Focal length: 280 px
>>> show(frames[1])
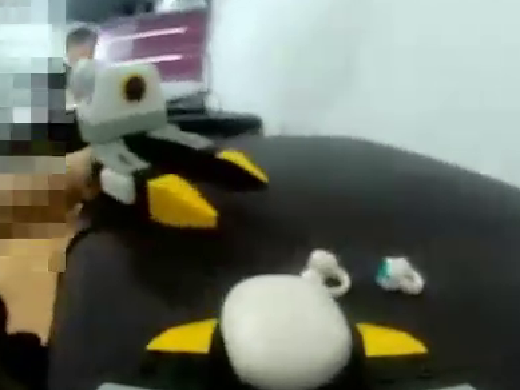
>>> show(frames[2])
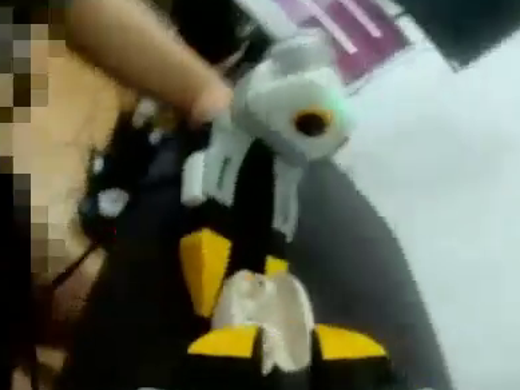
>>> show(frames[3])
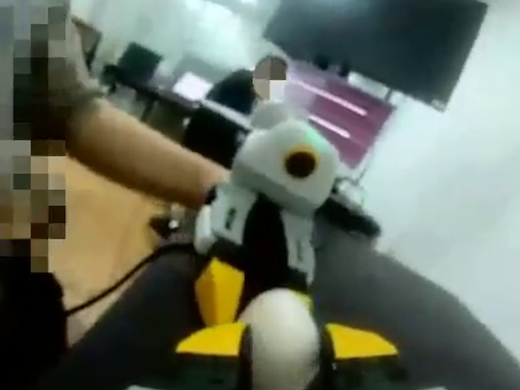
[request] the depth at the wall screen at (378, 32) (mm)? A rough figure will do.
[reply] Around 614mm
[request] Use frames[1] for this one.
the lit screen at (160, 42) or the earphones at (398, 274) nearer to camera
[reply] The earphones
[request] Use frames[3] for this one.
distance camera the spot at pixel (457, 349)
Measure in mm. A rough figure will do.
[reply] Around 276mm
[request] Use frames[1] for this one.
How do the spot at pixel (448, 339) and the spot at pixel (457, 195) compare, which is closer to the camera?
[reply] The spot at pixel (448, 339)
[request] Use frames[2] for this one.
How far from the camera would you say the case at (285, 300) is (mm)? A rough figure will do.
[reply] Around 153mm
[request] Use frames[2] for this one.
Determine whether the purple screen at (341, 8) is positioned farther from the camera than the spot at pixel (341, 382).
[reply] Yes
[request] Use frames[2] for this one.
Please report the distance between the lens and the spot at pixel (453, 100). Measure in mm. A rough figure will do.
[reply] Around 888mm
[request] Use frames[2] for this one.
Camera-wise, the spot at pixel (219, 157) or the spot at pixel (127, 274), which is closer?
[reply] The spot at pixel (127, 274)
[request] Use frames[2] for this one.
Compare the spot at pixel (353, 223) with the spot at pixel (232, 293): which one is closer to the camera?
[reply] The spot at pixel (232, 293)
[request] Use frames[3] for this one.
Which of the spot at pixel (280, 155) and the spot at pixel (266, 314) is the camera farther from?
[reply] The spot at pixel (280, 155)
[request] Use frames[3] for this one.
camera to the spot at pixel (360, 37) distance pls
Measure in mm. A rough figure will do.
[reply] Around 647mm
